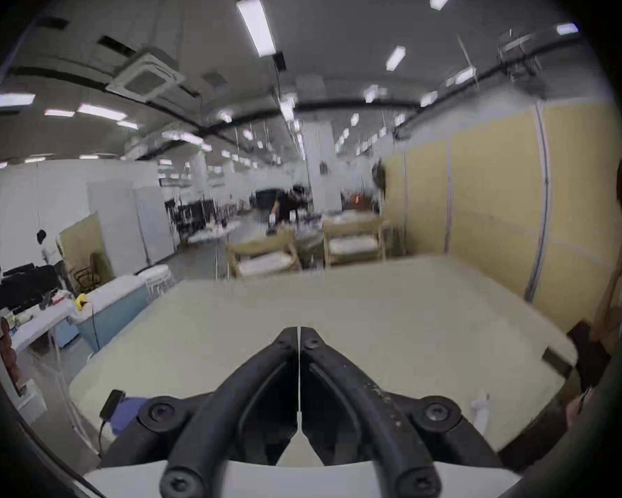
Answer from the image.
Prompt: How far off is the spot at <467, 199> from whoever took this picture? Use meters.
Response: 1.225 m

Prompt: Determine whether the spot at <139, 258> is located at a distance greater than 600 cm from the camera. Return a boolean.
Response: false

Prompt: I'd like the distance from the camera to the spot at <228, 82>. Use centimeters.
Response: 465.1 cm

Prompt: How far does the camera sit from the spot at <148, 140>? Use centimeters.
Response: 536.5 cm

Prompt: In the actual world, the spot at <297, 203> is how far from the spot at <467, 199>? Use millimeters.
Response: 2775 mm

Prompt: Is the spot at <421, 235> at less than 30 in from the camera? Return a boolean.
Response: false

